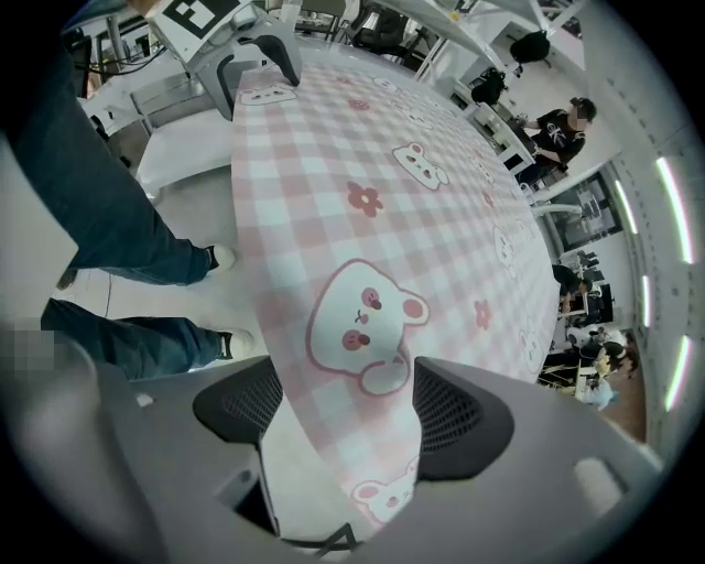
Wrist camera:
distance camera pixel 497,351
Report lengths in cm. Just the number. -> 14.5
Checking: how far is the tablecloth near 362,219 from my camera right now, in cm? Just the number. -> 12.5
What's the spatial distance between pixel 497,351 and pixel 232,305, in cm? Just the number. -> 82.5
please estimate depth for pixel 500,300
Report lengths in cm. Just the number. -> 16.9
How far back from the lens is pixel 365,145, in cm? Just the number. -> 15.5
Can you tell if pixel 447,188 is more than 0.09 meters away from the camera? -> Yes.
